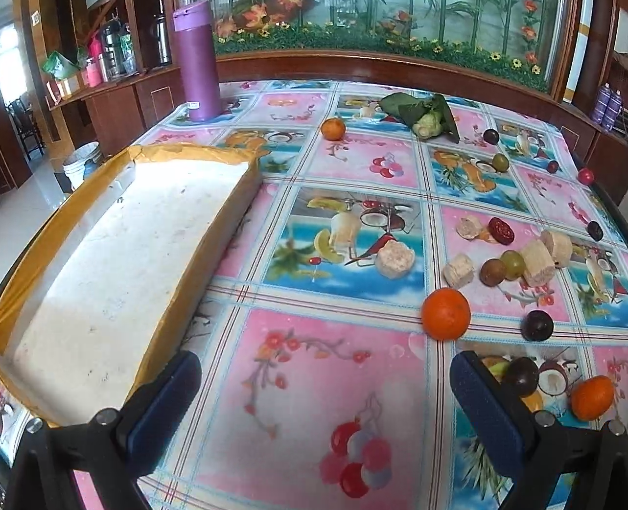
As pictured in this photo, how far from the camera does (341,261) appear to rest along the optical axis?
237mm

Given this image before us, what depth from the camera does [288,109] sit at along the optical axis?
0.474 meters

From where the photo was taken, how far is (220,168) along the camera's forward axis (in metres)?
0.306

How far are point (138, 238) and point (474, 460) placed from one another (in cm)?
32.6

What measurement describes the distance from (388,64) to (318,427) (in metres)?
1.274

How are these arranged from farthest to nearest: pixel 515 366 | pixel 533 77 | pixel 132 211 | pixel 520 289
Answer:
pixel 533 77 → pixel 132 211 → pixel 520 289 → pixel 515 366

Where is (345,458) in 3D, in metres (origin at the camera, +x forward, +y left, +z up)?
(0.137, -0.016, -0.111)

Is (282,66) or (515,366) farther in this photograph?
(282,66)

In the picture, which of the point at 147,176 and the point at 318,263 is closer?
the point at 318,263

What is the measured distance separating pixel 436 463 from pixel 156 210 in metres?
0.327

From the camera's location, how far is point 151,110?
1.225 meters

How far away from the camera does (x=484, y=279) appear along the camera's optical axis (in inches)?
8.40

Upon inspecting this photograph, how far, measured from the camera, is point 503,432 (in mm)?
60

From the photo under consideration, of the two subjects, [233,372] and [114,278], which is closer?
[233,372]

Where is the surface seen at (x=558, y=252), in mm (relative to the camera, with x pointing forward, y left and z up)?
(208, -224, 5)

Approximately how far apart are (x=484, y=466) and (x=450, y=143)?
0.413 metres

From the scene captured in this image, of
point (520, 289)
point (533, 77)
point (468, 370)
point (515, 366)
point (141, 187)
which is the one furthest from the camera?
point (533, 77)

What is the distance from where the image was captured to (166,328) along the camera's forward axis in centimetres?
16.2

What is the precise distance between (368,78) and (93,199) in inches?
45.84

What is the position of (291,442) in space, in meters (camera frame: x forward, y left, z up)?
(0.144, 0.013, -0.104)

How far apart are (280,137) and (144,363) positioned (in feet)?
1.115

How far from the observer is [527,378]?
0.468ft

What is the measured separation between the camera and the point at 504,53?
90.0 centimetres
